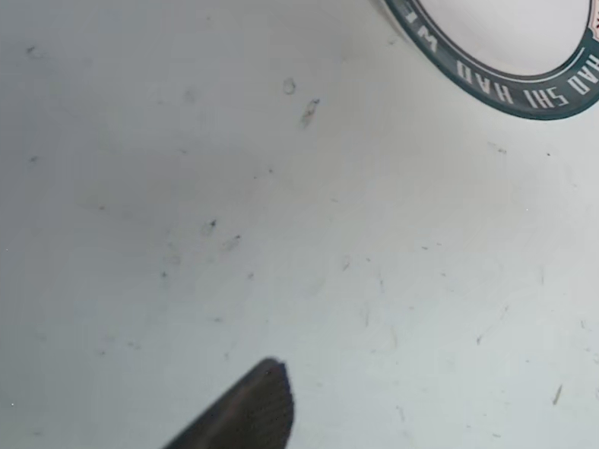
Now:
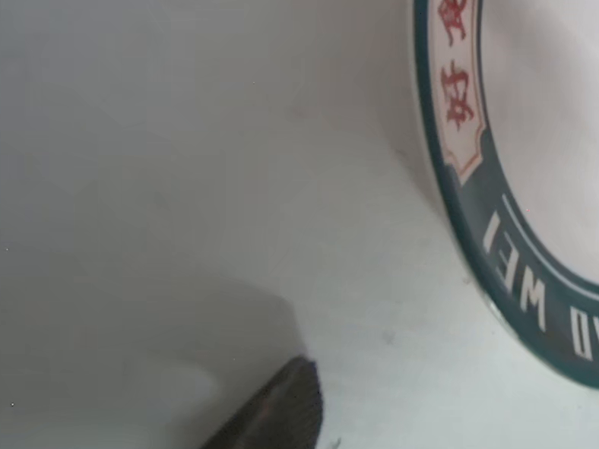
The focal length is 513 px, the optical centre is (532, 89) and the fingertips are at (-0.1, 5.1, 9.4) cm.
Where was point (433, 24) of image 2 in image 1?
out of view
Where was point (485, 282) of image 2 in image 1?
[392, 9]
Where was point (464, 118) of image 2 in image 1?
out of view
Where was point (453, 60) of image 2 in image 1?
out of view
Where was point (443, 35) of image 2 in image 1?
out of view
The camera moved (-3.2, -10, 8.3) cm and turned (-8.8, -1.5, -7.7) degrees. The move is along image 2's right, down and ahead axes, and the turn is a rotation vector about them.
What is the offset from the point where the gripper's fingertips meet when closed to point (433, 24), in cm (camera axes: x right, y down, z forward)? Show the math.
Same point in image 1: out of view, so can't triangulate
Depth by eye ≈ 9.7 cm
Right of the camera = (x - centre x) × depth / focal length = (433 - 532) × 9.7 / 513 = -1.9 cm
Down from the camera = (y - centre y) × depth / focal length = (24 - 89) × 9.7 / 513 = -1.2 cm
From the fingertips = (right, down, depth) - fingertips = (-1.9, -1.2, 9.7) - (-0.1, 5.1, 9.4) = (-1.8, -6.3, 0.3) cm
Between the fingers? no
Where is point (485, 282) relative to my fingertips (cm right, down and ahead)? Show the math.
Same point in image 1: (392, 9)
Lens distortion: small
Without the rotation = (392, 9) rotated by (8.8, 1.5, 7.7) degrees = (419, -91)
Shift in y = -91 - 282 = -373 px
Pixels from centre = -91 - 89 = -180 px
Depth = (focal length × move down - pixels from centre × move ahead) / shift = (513 × (-10) - (-180) × 8.3) / (-373) = (-5130 - (-1494)) / (-373) = -3636 / (-373) = 9.7 cm
Right of the camera ≈ -0.9 cm
Down from the camera ≈ 3.4 cm
From the fingertips = (right, down, depth) - fingertips = (-0.9, 3.4, 9.7) - (-0.1, 5.1, 9.4) = (-0.8, -1.7, 0.3) cm
Between the fingers? maybe
